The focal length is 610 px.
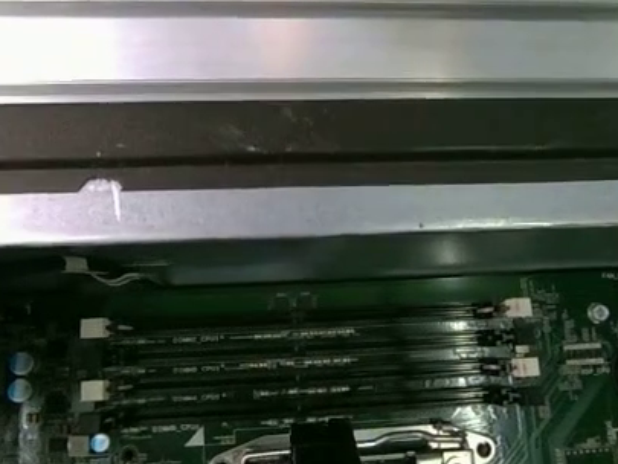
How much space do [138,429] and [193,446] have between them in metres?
0.020

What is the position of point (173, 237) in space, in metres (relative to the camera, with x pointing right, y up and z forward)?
(-0.017, -0.001, 0.077)

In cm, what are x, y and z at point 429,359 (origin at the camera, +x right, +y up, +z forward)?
(4.4, -4.7, 22.6)

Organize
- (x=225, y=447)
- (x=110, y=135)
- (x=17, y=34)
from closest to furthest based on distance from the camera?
(x=110, y=135), (x=225, y=447), (x=17, y=34)

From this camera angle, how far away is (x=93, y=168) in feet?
0.253

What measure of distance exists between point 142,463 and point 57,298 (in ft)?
0.213

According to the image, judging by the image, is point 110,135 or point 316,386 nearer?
point 110,135

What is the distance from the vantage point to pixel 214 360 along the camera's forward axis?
217 millimetres

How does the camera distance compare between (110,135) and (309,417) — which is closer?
(110,135)

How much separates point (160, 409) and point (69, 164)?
6.07 inches

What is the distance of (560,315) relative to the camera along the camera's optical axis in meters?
0.238

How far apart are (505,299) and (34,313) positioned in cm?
16.9

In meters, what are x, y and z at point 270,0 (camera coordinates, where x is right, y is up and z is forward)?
(-0.017, 0.106, 0.272)

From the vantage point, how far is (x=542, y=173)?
84mm

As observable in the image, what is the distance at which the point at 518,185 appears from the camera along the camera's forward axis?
83mm

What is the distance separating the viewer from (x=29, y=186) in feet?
0.248

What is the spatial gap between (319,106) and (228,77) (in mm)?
192

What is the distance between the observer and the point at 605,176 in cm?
8.5

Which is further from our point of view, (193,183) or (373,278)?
(373,278)

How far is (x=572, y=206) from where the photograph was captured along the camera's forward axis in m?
0.084

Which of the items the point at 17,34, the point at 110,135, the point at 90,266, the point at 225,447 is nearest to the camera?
the point at 110,135

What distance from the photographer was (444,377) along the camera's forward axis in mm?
226

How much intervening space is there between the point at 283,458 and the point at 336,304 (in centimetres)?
5.7
